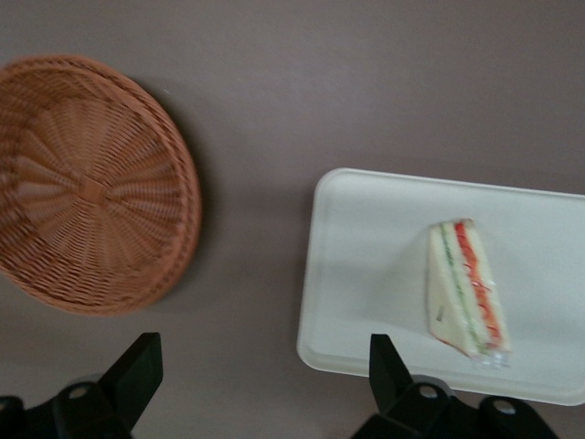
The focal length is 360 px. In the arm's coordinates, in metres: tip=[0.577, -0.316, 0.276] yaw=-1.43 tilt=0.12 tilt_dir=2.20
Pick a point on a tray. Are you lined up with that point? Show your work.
Tray: at (366, 274)
Where the gripper would land: (306, 218)
Offset right in the image ≈ 0.073 m
Offset up in the image ≈ -0.071 m
Image right, in the arm's axes = (cos(yaw), sin(yaw)) = (cos(-1.43), sin(-1.43)) = (0.140, -0.990)
Image up, in the arm's axes = (-sin(yaw), cos(yaw)) = (0.990, 0.140)
Move = offset right × image right + offset up × image up = 0.073 × (0.140, -0.990) + (-0.071) × (0.990, 0.140) = (-0.060, -0.082) m
Goal = tip + move = (0.577, -0.316) + (-0.060, -0.082) = (0.517, -0.398) m
Distance to move = √((-0.060)² + (-0.082)²) = 0.102 m
Lined up (within 0.02 m)? 0.102 ≥ 0.02, so no
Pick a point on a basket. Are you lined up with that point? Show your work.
Basket: at (137, 265)
Where the gripper would land: (306, 218)
Offset right in the image ≈ -0.213 m
Offset up in the image ≈ -0.061 m
Image right, in the arm's axes = (cos(yaw), sin(yaw)) = (cos(-1.43), sin(-1.43)) = (0.140, -0.990)
Image up, in the arm's axes = (-sin(yaw), cos(yaw)) = (0.990, 0.140)
Move = offset right × image right + offset up × image up = -0.213 × (0.140, -0.990) + (-0.061) × (0.990, 0.140) = (-0.090, 0.202) m
Goal = tip + move = (0.577, -0.316) + (-0.090, 0.202) = (0.487, -0.114) m
Distance to move = √((-0.090)² + 0.202²) = 0.221 m
Lined up (within 0.02 m)? 0.221 ≥ 0.02, so no
